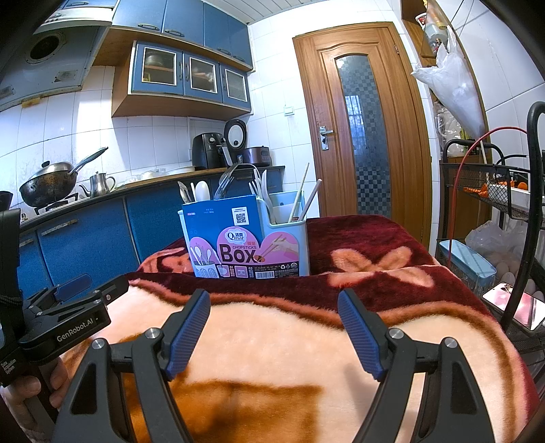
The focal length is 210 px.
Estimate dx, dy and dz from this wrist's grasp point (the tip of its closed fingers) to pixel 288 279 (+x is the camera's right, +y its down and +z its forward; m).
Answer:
(0.020, 0.021, 0.145)

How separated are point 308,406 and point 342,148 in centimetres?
151.0

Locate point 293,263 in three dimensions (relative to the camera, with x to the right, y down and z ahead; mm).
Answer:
(27, 37, 284)

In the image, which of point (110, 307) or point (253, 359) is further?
point (110, 307)

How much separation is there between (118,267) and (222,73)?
4.931 feet

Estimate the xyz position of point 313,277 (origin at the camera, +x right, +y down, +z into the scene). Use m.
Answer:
(0.054, 0.055, 0.271)

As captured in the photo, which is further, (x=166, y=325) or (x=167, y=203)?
(x=167, y=203)

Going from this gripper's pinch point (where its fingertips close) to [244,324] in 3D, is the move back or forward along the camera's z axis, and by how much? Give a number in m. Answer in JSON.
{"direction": "forward", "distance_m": 0.067}

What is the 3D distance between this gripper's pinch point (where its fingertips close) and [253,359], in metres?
0.072

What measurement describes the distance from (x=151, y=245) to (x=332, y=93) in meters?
1.493

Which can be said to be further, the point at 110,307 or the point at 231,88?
the point at 231,88

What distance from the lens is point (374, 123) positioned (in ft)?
3.826

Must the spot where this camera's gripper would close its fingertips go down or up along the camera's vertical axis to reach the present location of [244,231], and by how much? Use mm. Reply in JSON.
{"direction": "up", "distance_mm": 44}

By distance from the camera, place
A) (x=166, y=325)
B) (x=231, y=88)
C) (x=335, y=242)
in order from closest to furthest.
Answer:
(x=166, y=325), (x=335, y=242), (x=231, y=88)

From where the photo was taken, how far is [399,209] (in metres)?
1.279

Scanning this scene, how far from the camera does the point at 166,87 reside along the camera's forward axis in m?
0.858

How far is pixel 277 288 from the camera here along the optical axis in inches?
10.29

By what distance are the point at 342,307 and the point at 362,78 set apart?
5.333ft

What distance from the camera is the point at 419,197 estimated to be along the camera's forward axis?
3.838 ft

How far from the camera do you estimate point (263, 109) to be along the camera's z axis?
1529 mm

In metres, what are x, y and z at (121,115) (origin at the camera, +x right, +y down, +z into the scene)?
(-0.955, -0.762, 0.883)

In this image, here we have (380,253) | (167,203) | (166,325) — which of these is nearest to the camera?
(166,325)

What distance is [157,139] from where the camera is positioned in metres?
1.173

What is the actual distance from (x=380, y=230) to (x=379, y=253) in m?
0.113

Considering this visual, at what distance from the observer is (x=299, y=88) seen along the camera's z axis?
1.326m

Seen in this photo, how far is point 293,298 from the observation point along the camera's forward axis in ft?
0.767

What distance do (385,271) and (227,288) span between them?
21.6 cm
